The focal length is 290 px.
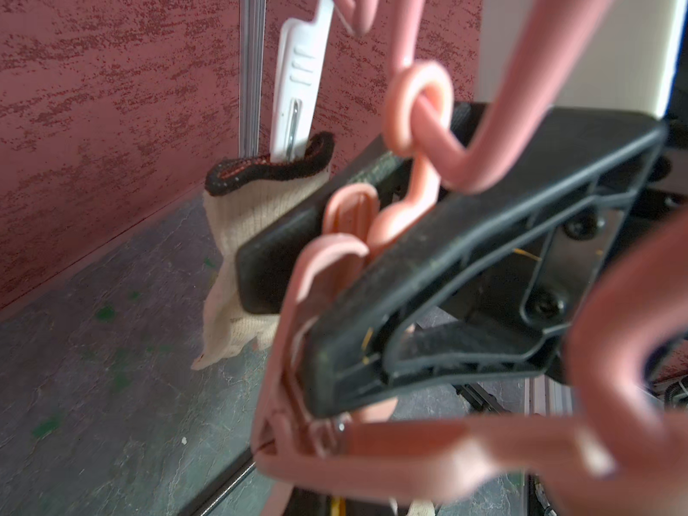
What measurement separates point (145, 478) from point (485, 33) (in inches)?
17.93

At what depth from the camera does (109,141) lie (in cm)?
40.1

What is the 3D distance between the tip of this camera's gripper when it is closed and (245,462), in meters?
0.33

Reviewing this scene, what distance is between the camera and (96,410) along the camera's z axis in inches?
13.30

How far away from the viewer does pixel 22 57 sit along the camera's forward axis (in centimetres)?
28.3

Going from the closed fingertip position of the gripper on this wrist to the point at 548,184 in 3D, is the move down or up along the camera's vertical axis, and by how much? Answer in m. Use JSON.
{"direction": "up", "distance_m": 0.062}

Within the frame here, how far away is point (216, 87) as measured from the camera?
21.21 inches

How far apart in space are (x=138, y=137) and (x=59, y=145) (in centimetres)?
10.7

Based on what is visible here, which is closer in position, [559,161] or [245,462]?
[559,161]

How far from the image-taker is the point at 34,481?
0.950ft

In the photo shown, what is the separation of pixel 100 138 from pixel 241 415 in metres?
0.40

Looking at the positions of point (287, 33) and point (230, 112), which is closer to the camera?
point (287, 33)

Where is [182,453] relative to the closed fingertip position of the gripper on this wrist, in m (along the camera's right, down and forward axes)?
(-0.189, 0.166, 0.242)

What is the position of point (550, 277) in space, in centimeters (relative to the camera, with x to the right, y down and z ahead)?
(5.1, 0.5, 7.3)

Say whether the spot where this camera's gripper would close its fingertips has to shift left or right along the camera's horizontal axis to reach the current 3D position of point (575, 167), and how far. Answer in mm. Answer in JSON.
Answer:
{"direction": "right", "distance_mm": 45}

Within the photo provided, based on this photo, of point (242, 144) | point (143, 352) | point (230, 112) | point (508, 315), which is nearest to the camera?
point (508, 315)

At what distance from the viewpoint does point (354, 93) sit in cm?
53.7

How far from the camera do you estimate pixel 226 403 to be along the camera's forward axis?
38.1 centimetres

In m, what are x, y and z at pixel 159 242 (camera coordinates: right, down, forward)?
(-0.320, -0.025, 0.494)

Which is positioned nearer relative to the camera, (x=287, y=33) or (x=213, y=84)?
(x=287, y=33)

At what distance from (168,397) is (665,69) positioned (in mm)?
472

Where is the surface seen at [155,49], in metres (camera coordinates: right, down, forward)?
(-0.266, -0.276, 0.399)

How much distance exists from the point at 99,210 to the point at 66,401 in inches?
10.11

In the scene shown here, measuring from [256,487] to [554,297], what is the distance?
1.285ft

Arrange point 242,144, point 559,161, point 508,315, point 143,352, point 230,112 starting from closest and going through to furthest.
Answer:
point 559,161 < point 508,315 < point 143,352 < point 230,112 < point 242,144

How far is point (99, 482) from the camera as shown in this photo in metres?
0.30

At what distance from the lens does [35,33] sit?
28.3 cm
